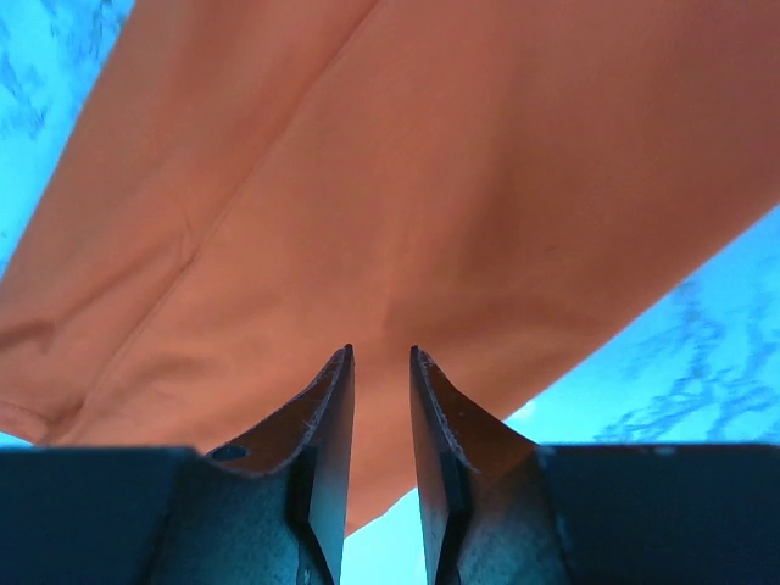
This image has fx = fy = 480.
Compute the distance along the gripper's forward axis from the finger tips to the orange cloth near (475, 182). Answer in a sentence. The forward offset of the orange cloth from the gripper's fingertips along the gripper's pointing direction is 4.6 cm.
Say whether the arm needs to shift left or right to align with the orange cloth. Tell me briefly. The orange cloth lies to the gripper's right.
